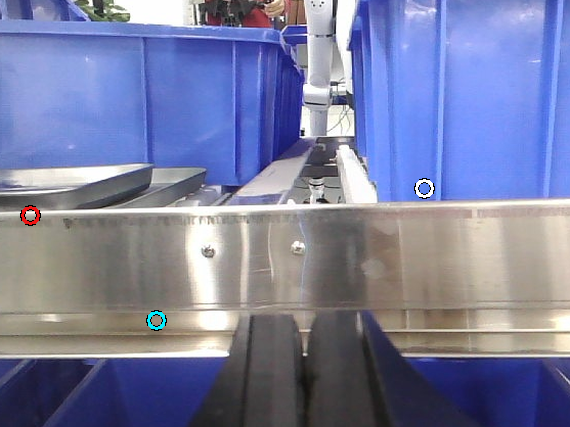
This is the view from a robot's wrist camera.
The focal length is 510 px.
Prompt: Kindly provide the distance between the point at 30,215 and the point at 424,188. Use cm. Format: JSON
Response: {"answer_cm": 24.6}

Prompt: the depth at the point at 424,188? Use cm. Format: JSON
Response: {"answer_cm": 32.8}

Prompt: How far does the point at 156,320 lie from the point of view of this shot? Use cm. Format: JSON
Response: {"answer_cm": 31.5}

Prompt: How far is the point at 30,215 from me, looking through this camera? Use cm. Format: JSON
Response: {"answer_cm": 31.2}

